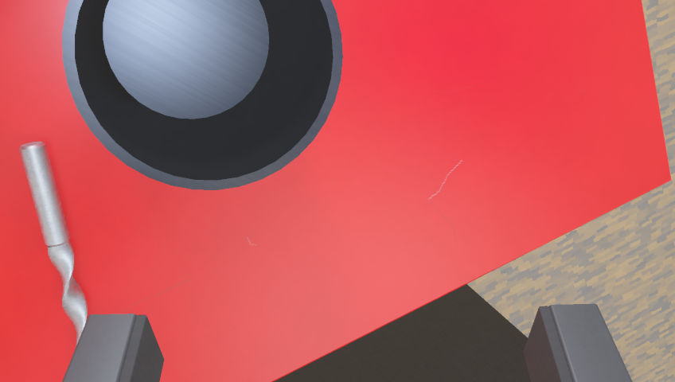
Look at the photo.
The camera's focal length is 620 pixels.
The distance from the mug at [203, 83] to the spot at [439, 138] is 12.2 cm.
The distance from the spot at [308, 168] to the spot at [240, 370] is 11.2 cm.
The distance from the spot at [200, 253] to the spot at [431, 196] is 12.1 cm.
